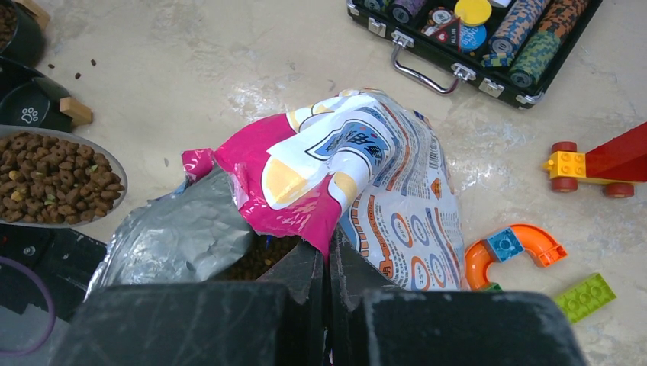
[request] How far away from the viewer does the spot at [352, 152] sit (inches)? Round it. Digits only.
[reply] 6
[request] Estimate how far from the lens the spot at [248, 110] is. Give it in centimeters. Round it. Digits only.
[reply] 50
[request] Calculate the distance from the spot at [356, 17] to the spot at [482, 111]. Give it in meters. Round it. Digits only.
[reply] 0.23
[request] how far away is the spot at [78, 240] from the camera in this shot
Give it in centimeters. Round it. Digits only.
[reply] 47
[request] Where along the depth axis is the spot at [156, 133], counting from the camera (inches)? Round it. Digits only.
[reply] 20
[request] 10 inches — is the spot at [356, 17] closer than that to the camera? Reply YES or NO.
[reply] NO
